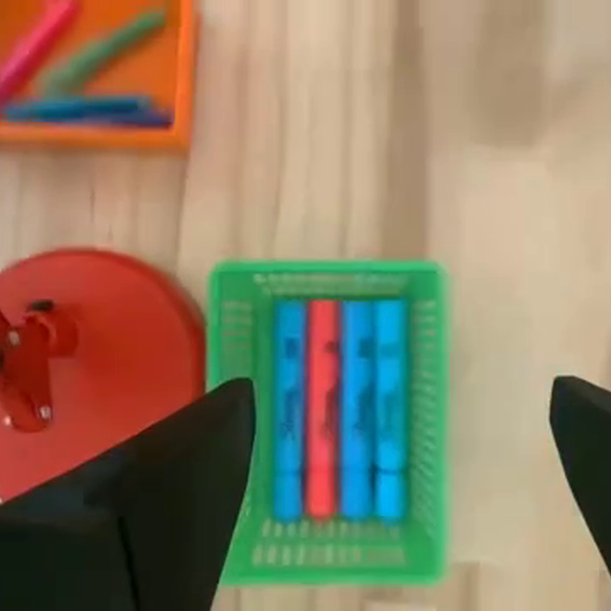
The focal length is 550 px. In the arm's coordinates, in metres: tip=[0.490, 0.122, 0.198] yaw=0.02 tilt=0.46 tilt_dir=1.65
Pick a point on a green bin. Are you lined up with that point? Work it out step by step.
Green bin: pixel (425, 423)
Going straight down, the gripper lands at: (389, 383)
Gap right in the image ≈ 0.018 m
Gap up in the image ≈ -0.020 m
Image right, in the arm's axes = (cos(yaw), sin(yaw)) = (cos(0.02), sin(0.02)) = (1.000, 0.020)
Image up, in the arm's axes = (-sin(yaw), cos(yaw)) = (-0.020, 1.000)
Move = gap right * image right + gap up * image up = 0.018 * (1.000, 0.020) + (-0.020) * (-0.020, 1.000) = (0.018, -0.020) m
Target = tip + move = (0.490, 0.122) + (0.018, -0.020) = (0.508, 0.102) m
Distance to move = sqrt(0.018^2 + (-0.020)^2) = 0.027 m
Lined up (within 0.02 m)? 0.027 >= 0.02, so no
